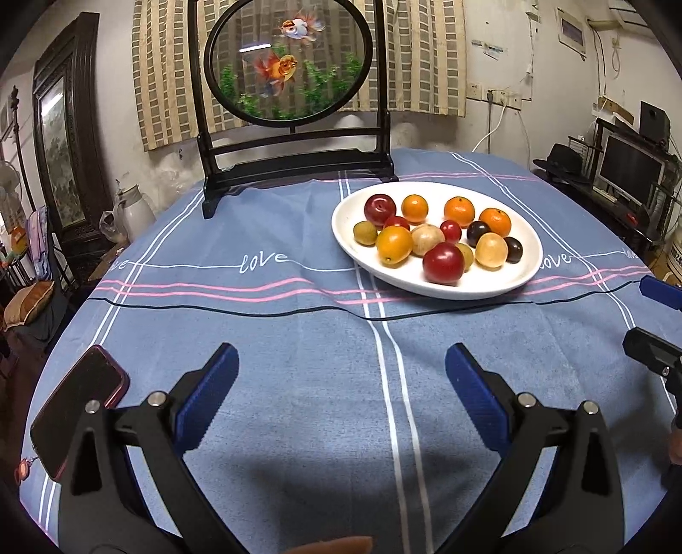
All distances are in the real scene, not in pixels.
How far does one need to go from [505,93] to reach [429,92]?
0.511 metres

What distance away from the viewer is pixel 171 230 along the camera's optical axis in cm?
36.5

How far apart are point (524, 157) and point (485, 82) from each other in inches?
18.11

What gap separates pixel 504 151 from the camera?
1.046m

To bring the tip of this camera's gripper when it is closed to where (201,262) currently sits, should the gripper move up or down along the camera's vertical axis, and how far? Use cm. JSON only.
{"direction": "up", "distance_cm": 4.4}

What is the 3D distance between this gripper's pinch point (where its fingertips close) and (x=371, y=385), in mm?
66

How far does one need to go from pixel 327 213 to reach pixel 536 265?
0.286 metres

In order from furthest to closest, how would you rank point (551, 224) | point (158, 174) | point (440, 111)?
point (158, 174)
point (440, 111)
point (551, 224)

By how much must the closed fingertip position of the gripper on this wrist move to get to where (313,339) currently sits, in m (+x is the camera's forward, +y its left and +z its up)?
(0.075, 0.022, -0.021)

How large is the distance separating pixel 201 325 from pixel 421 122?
45.95 inches

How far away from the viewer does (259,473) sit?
0.120 metres

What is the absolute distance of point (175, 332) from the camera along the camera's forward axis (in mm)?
210

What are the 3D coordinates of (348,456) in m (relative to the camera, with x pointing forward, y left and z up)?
(0.131, -0.004, -0.114)

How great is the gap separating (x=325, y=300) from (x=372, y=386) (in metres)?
0.087

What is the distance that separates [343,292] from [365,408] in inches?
4.60

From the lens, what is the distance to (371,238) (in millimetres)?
292

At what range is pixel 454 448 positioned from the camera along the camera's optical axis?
0.127 meters

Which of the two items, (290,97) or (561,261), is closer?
(561,261)

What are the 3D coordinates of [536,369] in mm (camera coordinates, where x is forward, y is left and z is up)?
(159, -161, -82)

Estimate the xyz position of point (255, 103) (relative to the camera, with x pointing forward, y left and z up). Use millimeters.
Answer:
(385, 154, 302)

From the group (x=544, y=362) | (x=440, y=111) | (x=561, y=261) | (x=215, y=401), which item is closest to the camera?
(x=215, y=401)

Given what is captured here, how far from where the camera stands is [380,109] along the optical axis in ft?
1.378

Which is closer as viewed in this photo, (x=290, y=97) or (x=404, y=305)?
(x=404, y=305)

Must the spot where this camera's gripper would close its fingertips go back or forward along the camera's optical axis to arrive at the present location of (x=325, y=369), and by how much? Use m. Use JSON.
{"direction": "forward", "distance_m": 0.054}

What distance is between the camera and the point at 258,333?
0.213 meters

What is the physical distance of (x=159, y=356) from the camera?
0.620ft

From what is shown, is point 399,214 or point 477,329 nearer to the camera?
point 477,329
